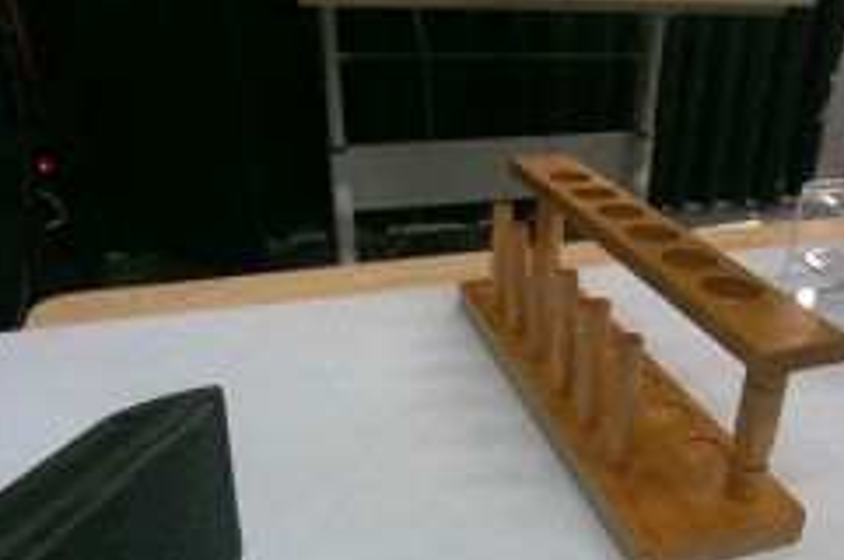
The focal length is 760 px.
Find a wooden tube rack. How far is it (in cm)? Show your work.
Position in the image: (691, 505)
Opposite edges: (573, 474), (717, 254)
Apparent span = sqrt((717 - 573)^2 + (474 - 254)^2) = 263 px
Actual span: about 10.4 cm
Distance = focal length * actual span / apparent span = 760 * 10.4 / 263 = 30.1 cm
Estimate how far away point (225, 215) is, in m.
1.658
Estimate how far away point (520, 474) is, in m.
0.316
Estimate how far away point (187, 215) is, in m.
1.725
